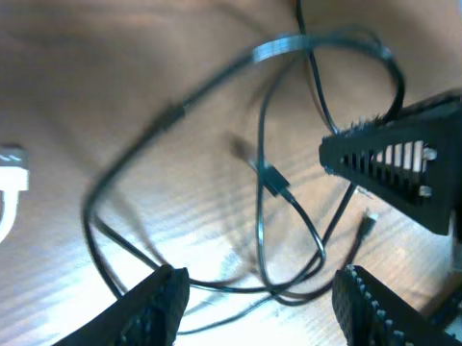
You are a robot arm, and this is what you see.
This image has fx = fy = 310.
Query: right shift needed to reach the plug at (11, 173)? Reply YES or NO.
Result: NO
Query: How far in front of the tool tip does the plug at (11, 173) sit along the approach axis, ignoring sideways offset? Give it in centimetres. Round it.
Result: 10 centimetres
